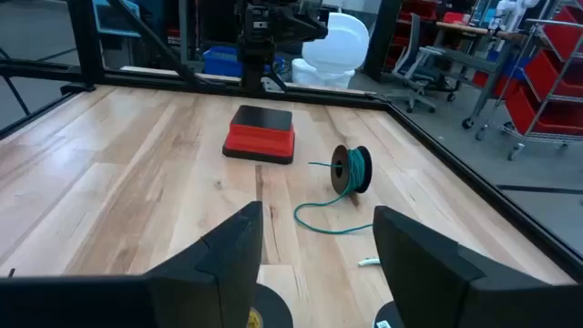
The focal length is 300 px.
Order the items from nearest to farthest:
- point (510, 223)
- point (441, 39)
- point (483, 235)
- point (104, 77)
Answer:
point (483, 235), point (510, 223), point (104, 77), point (441, 39)

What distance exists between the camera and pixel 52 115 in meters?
0.508

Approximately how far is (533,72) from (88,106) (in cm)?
329.8

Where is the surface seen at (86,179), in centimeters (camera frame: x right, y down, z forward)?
(-26.1, 1.8, 36.9)

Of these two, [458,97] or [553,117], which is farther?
[458,97]

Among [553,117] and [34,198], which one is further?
[553,117]

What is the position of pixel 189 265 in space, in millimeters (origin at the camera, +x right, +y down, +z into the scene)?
(-22, 21, 61)

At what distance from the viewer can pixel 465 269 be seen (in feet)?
0.205

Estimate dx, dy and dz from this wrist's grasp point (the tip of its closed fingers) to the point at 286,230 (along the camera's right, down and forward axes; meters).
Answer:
(-0.018, 0.056, 0.232)

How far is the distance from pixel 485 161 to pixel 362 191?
2.632 m

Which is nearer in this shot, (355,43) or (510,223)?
(510,223)

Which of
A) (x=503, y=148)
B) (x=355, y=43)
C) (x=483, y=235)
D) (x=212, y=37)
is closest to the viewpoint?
(x=483, y=235)

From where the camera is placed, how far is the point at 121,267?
0.266m

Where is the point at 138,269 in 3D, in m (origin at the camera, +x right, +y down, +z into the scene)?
(-0.141, 0.095, 0.267)

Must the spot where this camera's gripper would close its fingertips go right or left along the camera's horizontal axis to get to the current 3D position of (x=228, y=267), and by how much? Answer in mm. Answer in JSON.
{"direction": "left", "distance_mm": 25}

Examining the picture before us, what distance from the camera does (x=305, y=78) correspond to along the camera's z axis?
6.873 ft

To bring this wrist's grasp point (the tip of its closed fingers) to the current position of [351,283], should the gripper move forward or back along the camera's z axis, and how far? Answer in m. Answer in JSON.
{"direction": "forward", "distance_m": 0.177}

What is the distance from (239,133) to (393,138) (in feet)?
1.143

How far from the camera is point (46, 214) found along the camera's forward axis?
0.308 metres

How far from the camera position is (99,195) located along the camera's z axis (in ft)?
1.139

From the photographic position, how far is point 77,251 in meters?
0.274

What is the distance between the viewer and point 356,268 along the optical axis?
1.000 ft

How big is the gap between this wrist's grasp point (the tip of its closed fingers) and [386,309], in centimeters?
16.6

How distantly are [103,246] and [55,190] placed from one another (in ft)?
0.401

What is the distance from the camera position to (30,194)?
33.2cm

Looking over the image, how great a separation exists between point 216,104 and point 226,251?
0.637 meters

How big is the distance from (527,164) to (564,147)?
3.060ft
